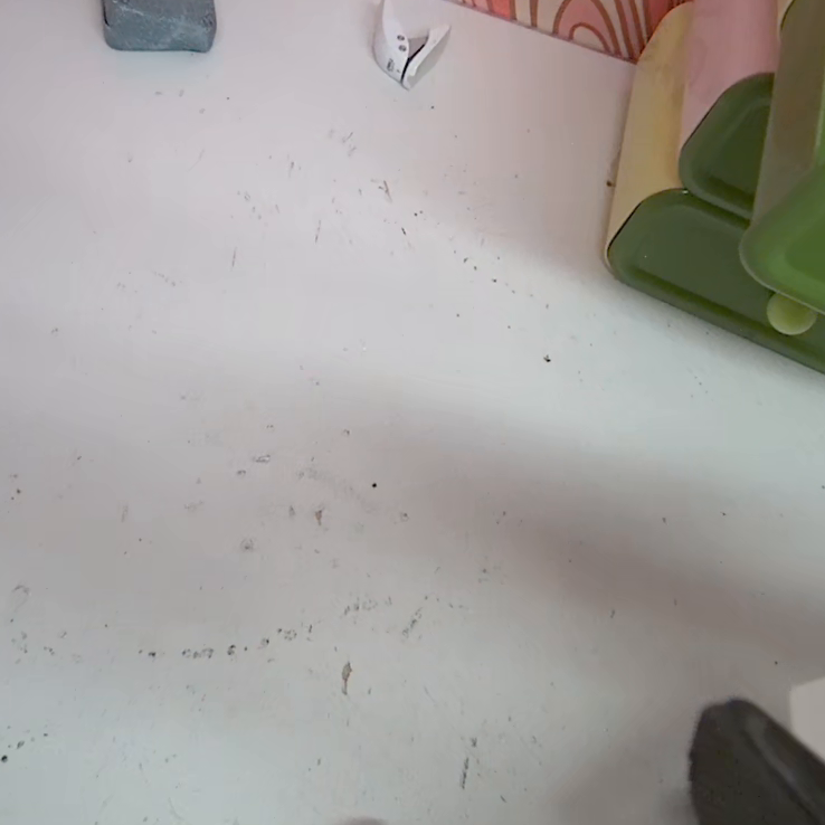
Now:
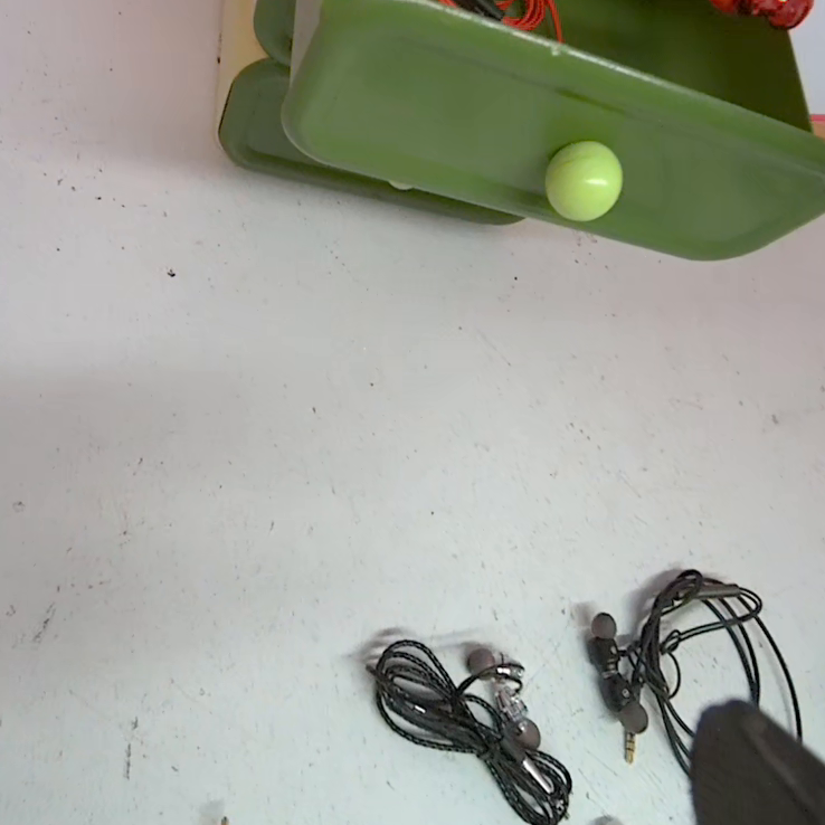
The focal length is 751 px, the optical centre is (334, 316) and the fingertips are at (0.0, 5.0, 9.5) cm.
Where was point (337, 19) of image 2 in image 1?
out of view
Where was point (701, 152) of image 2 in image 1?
out of view
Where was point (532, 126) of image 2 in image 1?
out of view
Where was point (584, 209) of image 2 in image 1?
out of view
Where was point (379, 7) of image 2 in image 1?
out of view
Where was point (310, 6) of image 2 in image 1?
[792, 149]
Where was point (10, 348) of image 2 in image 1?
[413, 385]
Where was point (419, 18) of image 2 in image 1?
out of view
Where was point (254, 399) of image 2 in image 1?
[608, 492]
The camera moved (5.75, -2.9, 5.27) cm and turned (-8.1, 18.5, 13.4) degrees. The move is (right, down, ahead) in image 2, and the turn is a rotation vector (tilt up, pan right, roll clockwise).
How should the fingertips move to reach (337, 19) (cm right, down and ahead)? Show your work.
In image 1: out of view, so can't triangulate
Depth by eye ~ 20.5 cm
Right of the camera ~ 0.1 cm
Down from the camera ~ -7.6 cm
From the fingertips = (right, down, depth) - fingertips = (0.1, -7.6, 20.5) - (0.0, 5.0, 9.5) = (0.1, -12.6, 11.0) cm
If I closed now, would that point be between the fingertips? no
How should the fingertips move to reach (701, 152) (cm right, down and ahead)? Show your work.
In image 1: out of view, so can't triangulate
Depth by eye ~ 23.9 cm
Right of the camera ~ 11.7 cm
Down from the camera ~ -4.9 cm
From the fingertips = (right, down, depth) - fingertips = (11.7, -4.9, 23.9) - (0.0, 5.0, 9.5) = (11.7, -9.9, 14.4) cm
If I closed now, would that point be between the fingertips? no
